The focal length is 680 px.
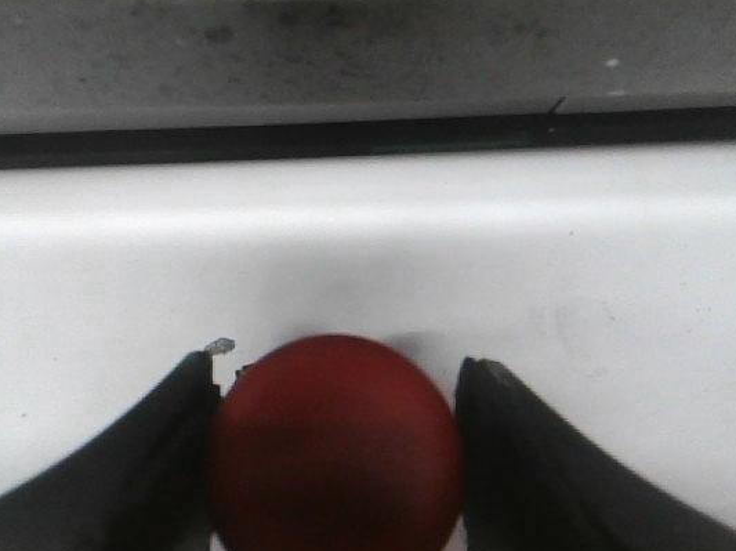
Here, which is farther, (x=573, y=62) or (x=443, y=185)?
(x=443, y=185)

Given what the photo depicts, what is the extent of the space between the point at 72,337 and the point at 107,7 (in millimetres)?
106

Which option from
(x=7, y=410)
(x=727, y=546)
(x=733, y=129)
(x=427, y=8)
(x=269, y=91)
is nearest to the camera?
(x=727, y=546)

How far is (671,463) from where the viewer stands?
0.178m

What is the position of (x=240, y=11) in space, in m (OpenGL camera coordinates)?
(-0.018, 0.038, -0.095)

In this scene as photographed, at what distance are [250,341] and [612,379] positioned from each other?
0.095m

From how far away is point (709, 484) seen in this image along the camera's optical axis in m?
0.178

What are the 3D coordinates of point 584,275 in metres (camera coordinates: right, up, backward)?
(0.058, 0.000, -0.184)

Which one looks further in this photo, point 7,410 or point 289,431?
point 7,410

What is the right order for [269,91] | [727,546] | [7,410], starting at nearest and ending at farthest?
[727,546]
[269,91]
[7,410]

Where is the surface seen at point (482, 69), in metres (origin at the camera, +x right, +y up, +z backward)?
(0.020, 0.036, -0.118)

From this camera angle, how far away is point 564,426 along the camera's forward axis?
9.5cm

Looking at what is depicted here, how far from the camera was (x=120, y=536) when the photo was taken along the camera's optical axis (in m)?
0.073

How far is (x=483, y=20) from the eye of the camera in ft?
0.332

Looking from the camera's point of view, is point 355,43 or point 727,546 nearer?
point 727,546

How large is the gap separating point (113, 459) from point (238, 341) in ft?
0.311

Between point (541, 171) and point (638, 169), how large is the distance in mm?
27

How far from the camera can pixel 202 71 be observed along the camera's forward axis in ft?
0.374

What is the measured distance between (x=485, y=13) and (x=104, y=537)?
8.4 cm

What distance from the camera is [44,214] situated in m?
0.179

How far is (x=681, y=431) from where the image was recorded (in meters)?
0.179

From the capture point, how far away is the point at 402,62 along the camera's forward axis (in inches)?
4.50

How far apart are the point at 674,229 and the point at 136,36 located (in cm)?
14.8
